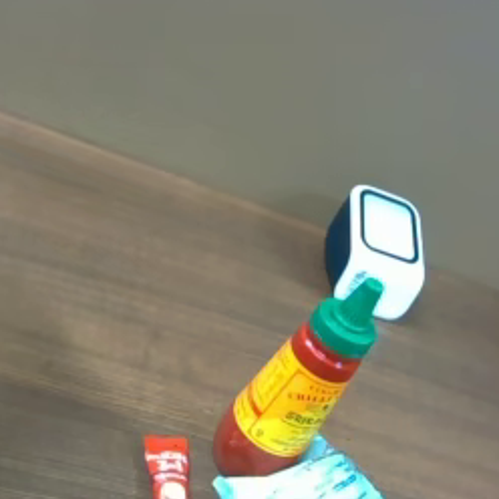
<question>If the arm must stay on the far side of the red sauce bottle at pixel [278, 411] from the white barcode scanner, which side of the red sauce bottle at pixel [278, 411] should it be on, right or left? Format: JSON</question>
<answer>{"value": "left"}</answer>
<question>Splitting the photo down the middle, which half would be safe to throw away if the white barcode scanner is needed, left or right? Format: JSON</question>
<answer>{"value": "left"}</answer>
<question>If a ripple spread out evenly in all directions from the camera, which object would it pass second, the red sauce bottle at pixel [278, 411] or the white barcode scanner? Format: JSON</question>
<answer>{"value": "the white barcode scanner"}</answer>
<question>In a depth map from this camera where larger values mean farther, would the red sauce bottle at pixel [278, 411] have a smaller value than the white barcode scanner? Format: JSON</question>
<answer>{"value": "yes"}</answer>
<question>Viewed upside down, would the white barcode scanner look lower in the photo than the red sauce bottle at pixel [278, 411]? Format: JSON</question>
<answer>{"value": "yes"}</answer>
